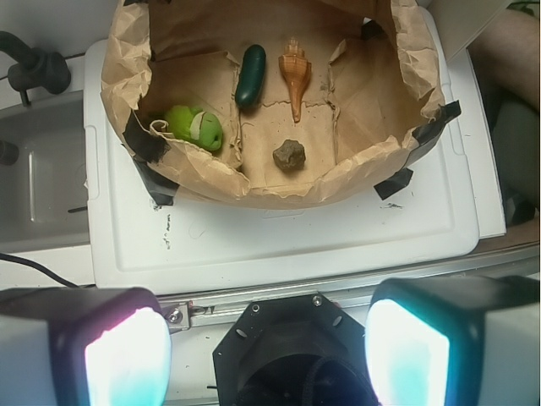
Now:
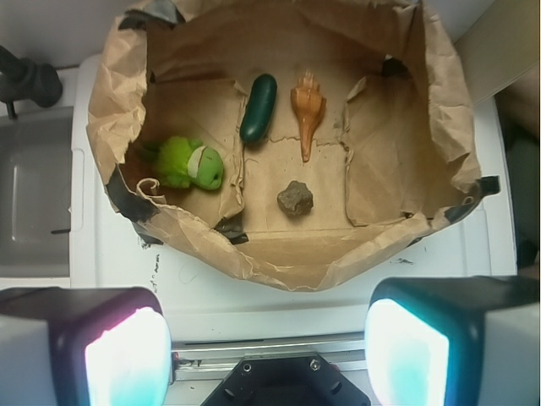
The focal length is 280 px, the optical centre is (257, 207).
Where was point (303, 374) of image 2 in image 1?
[307, 310]
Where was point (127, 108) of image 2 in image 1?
[135, 71]
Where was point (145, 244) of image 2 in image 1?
[157, 206]
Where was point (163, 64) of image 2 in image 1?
[162, 42]
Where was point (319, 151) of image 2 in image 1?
[308, 112]
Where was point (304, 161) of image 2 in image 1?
[295, 121]
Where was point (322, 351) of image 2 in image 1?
[323, 290]
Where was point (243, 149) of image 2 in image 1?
[239, 114]
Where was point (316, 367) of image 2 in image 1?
[318, 303]
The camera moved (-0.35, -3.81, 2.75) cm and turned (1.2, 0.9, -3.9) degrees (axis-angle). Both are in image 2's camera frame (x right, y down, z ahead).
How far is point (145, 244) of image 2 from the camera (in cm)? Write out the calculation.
Match in image 1: (157, 206)
Lens distortion: small
Corrected for the turn = (157, 206) rotated by (-1.2, -0.9, 3.9) degrees = (152, 205)
Parallax in y = 205 - 244 = -39 px
Pixels from centre = 205 - 207 = -2 px
Depth = (focal length · move down - pixels from centre · move ahead) / parallax = (280 · (-3.81) - (-2) · 2.75) / (-39) = (-1066.8 - (-5.5)) / (-39) = -1061.3 / (-39) = 27.2 cm
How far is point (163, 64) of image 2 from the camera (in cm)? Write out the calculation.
Match in image 1: (162, 42)
Lens distortion: too large to triangulate
Depth ≈ 25.4 cm
